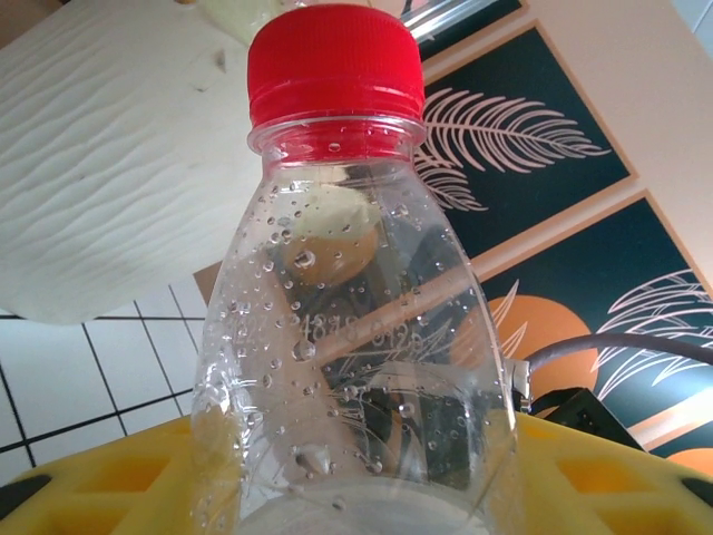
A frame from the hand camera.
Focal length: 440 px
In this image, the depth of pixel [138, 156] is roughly 0.292 m.
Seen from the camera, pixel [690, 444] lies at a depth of 0.673 m.
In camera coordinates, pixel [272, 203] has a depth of 0.087 m.
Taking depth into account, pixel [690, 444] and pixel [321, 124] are 0.840 m apart.
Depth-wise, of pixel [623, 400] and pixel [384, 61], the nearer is pixel [384, 61].
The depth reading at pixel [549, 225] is 0.732 m.
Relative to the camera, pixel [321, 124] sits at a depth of 0.088 m.
